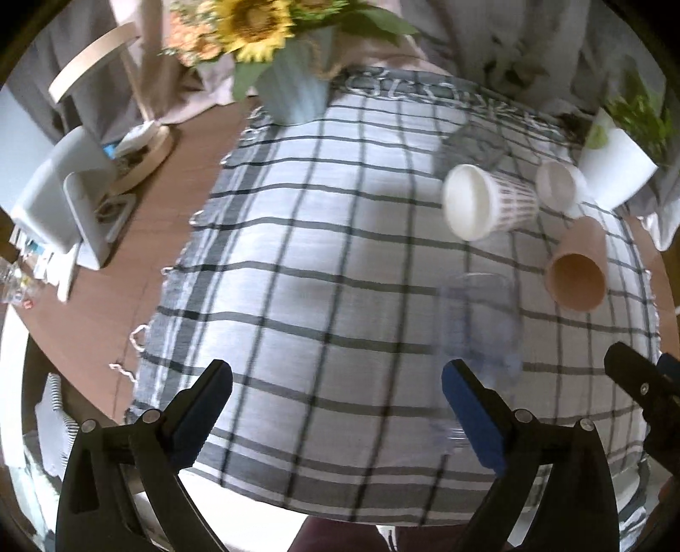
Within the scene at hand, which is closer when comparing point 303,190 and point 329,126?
point 303,190

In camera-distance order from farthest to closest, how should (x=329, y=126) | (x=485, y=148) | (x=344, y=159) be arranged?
(x=329, y=126)
(x=344, y=159)
(x=485, y=148)

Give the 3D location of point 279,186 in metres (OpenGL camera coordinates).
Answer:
(-0.068, 0.120, -0.286)

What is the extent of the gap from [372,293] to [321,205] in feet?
0.367

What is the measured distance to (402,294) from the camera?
0.736 feet

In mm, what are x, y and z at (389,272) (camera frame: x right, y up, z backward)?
(48, 14, -234)

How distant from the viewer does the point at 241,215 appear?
273 millimetres

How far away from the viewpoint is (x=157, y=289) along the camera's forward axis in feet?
0.824

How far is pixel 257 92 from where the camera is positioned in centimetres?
29.3

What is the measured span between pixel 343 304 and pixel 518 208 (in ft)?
0.629

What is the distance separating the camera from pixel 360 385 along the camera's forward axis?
0.645 feet

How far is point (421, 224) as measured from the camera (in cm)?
25.3

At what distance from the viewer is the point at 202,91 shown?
40.8 centimetres

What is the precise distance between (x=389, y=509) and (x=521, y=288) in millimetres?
239

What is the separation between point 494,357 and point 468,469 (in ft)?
0.331

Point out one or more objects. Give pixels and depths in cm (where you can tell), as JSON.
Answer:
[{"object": "clear glass", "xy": [471, 146]}, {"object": "pink cup", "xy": [578, 272]}, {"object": "small white cup", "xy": [557, 185]}, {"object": "clear plastic cup", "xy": [477, 330]}, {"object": "houndstooth paper cup", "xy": [488, 203], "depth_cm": 18.6}]

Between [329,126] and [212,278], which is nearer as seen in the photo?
[212,278]

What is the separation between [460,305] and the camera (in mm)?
216
